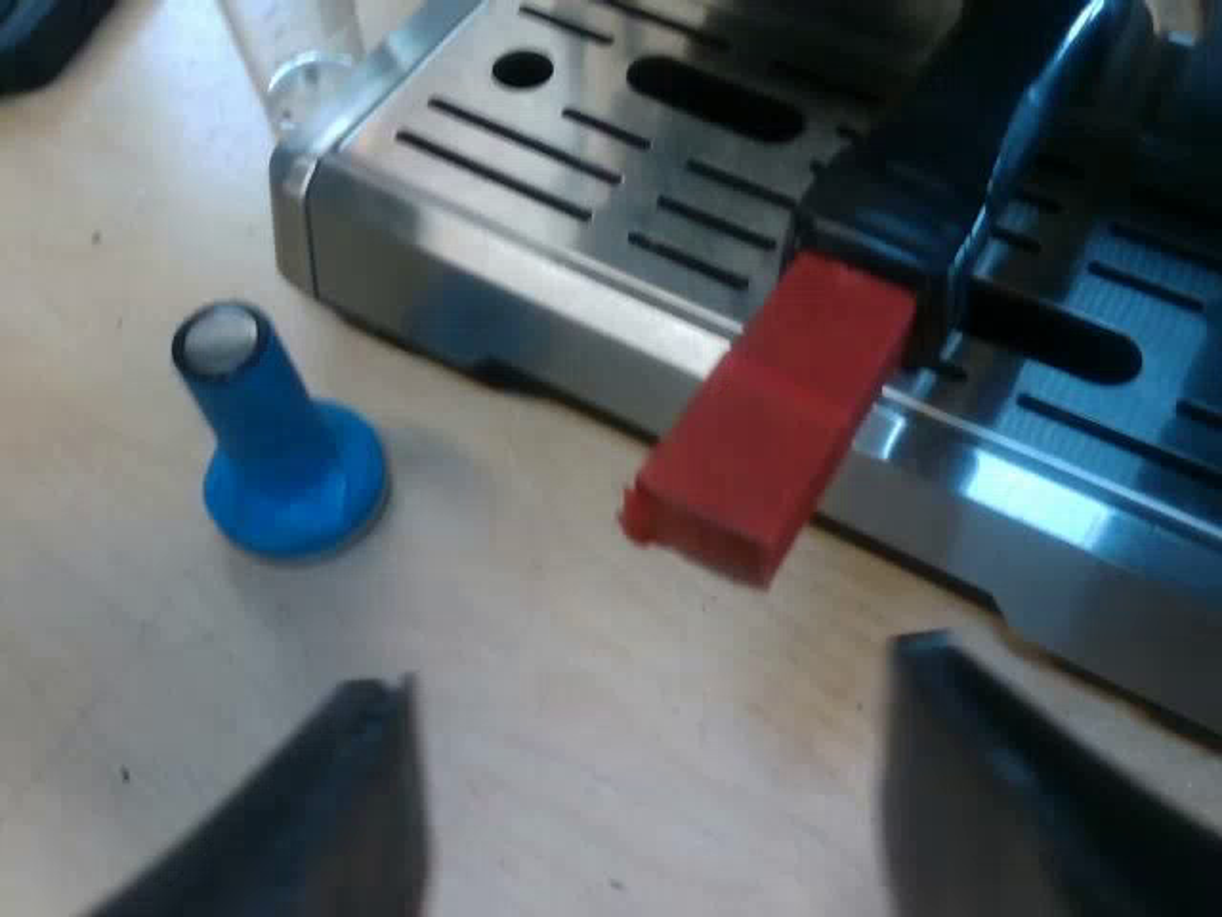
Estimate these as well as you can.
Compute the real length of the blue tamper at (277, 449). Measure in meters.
0.072 m

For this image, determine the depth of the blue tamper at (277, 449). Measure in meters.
0.309 m

